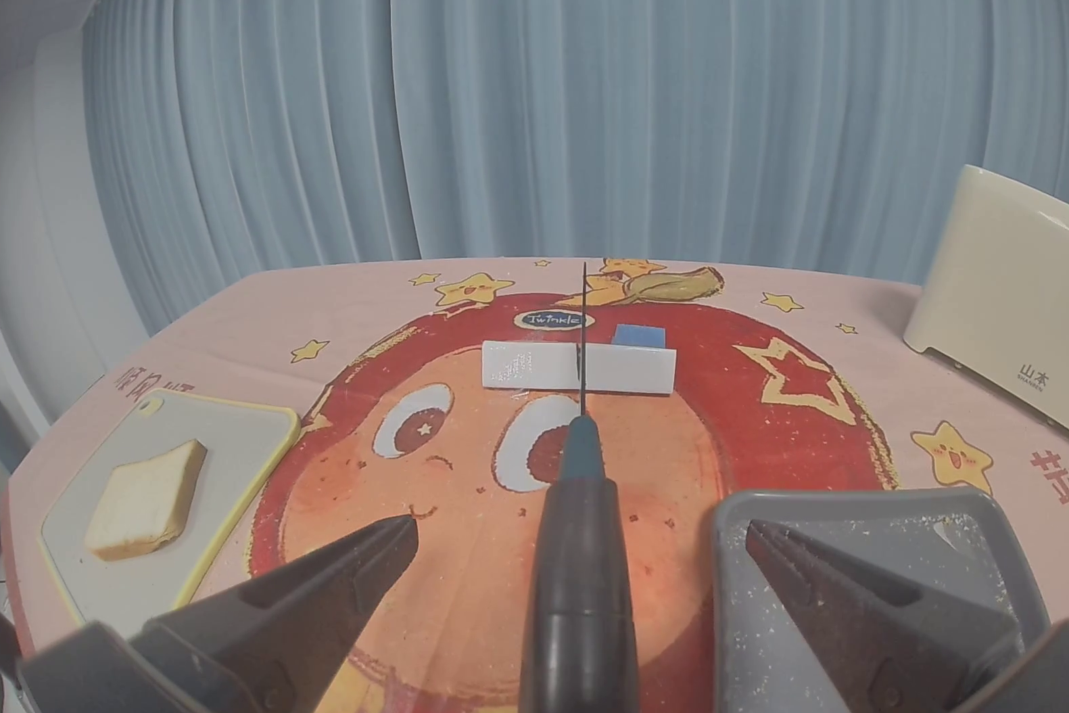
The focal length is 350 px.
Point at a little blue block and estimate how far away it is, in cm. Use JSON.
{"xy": [640, 335], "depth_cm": 26.3}
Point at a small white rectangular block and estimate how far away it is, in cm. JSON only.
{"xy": [524, 366], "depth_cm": 21.0}
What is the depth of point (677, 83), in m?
0.656
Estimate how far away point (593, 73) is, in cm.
67.1
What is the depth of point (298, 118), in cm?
77.5
